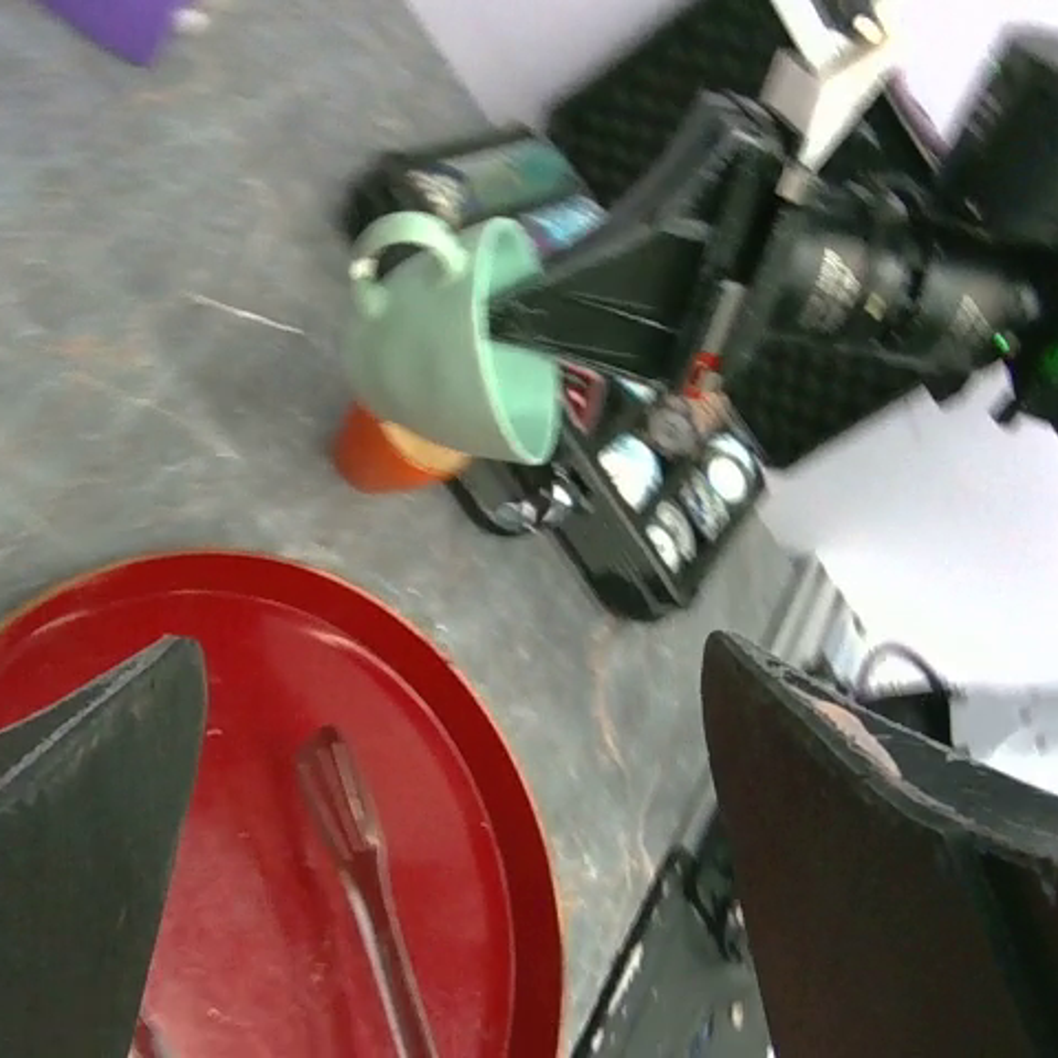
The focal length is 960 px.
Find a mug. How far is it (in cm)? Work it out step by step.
Location: (461, 386)
Edges: (448, 447), (463, 232)
Apparent size = √((463 - 448)² + (447 - 232)²) = 216 px
Actual size ≈ 7.6 cm
Depth = focal length · actual size / apparent size = 960 · 7.6 / 216 = 33.8 cm
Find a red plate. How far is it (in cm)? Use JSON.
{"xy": [261, 986], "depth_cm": 36.4}
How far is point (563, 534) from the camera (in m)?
0.605
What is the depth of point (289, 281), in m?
0.541
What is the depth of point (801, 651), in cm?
77.3
